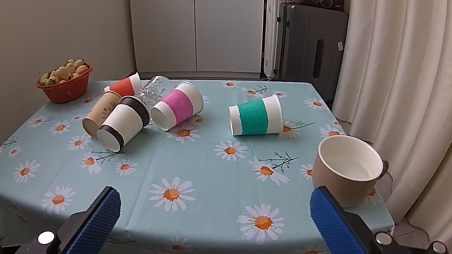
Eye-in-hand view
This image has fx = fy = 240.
[request] If this photo were turned upside down, would the beige cup at 348,166 show up to the left or right of the brown paper cup at 94,120?
[A] right
[B] left
[reply] [B] left
[request] An arrow drawn on the photo from the beige cup at 348,166 to the teal-banded cup at 257,116 points which way horizontally, right or left?
[A] right
[B] left
[reply] [B] left
[request] Would the brown paper cup at 94,120 have to move leftward in the image to sit directly above or below the teal-banded cup at 257,116?
[A] no
[B] yes
[reply] [A] no
[request] If the gripper ignored the item closer to the image's bottom edge, which of the teal-banded cup at 257,116 or the beige cup at 348,166 would it pick?
[A] the teal-banded cup
[B] the beige cup
[reply] [A] the teal-banded cup
